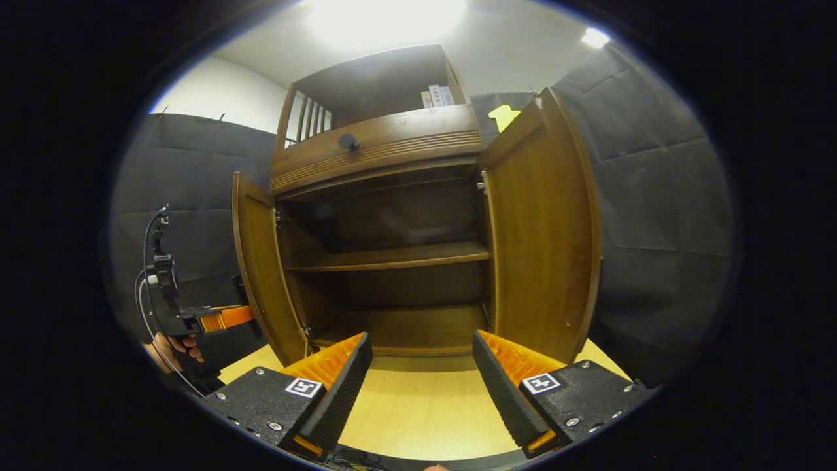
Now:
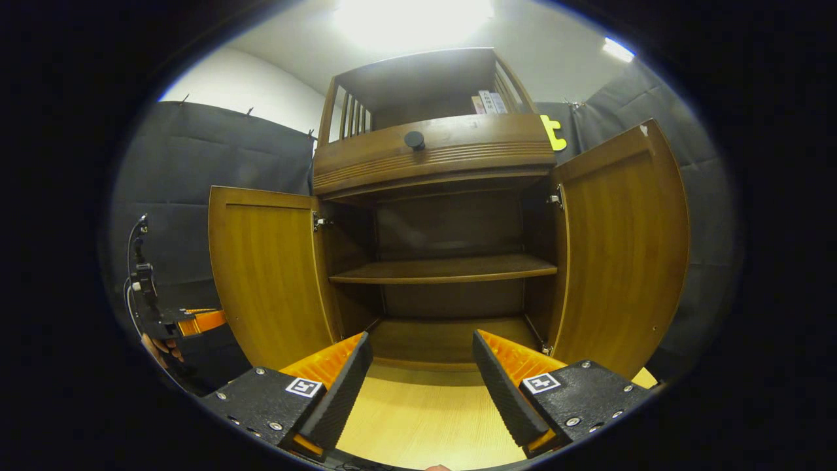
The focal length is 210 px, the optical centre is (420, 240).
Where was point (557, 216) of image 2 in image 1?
[484, 202]
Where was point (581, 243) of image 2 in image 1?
[503, 227]
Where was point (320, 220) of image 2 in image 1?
[278, 217]
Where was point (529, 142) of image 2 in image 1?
[459, 132]
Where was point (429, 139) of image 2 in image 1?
[363, 138]
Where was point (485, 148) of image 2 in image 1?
[417, 141]
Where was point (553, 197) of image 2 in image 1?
[479, 184]
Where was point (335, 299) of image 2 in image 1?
[296, 290]
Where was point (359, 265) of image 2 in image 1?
[319, 257]
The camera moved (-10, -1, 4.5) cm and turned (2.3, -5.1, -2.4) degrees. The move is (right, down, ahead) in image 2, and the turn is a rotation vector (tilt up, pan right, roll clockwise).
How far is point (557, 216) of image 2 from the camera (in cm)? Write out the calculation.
Match in image 1: (484, 202)
Lens distortion: too large to triangulate
Estimated depth ~ 35.8 cm
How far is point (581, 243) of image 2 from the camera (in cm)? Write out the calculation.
Match in image 1: (503, 227)
Lens distortion: too large to triangulate
Estimated depth ~ 27.8 cm
